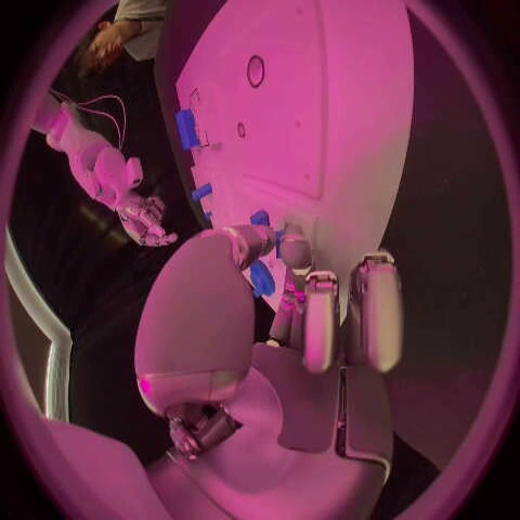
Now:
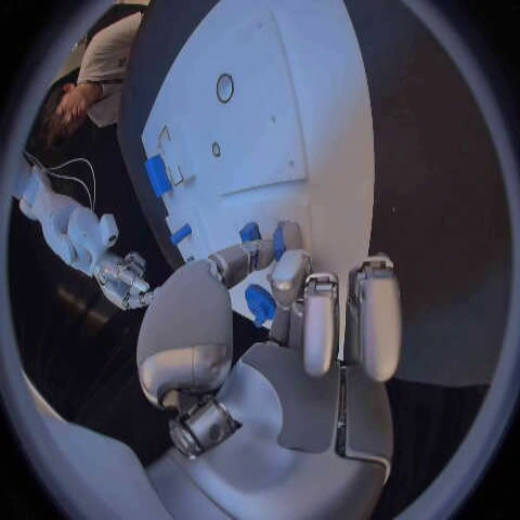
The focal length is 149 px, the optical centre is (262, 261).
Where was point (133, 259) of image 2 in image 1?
[154, 202]
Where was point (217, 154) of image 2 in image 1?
[241, 134]
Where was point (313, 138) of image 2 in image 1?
[335, 160]
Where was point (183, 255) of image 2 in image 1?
[204, 208]
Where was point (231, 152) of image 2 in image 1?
[254, 139]
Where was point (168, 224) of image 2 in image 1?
[193, 175]
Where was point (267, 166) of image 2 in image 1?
[285, 168]
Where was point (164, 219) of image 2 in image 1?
[189, 168]
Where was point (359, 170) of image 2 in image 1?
[372, 214]
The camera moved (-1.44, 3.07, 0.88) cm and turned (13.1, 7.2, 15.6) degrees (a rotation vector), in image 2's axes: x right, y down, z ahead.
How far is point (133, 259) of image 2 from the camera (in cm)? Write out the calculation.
In image 1: (154, 202)
Lens distortion: too large to triangulate
Depth ~ 25.2 cm
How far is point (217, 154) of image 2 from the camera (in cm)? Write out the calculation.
In image 1: (241, 134)
Lens distortion: too large to triangulate
Depth ~ 14.3 cm
